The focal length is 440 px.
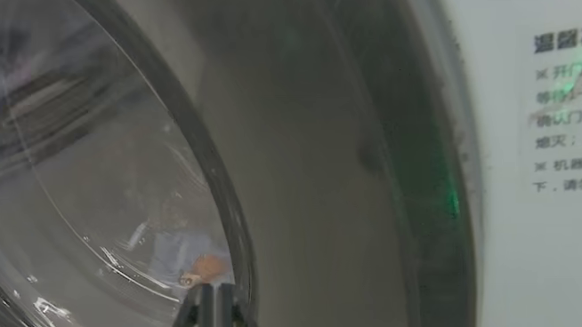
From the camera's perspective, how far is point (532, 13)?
0.383 feet

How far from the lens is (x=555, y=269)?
13.6cm

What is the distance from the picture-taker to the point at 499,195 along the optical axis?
13.5 centimetres

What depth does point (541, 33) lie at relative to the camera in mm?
117

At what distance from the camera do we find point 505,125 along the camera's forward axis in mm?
127

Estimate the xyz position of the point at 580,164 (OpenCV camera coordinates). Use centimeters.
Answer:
(7.1, 0.1, 12.4)

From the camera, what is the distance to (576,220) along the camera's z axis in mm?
129

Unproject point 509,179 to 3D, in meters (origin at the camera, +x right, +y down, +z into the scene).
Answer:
(0.058, 0.005, 0.132)

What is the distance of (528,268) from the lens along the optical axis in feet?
0.46

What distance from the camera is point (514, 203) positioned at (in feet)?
0.44

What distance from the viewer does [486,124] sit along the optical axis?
0.13 metres
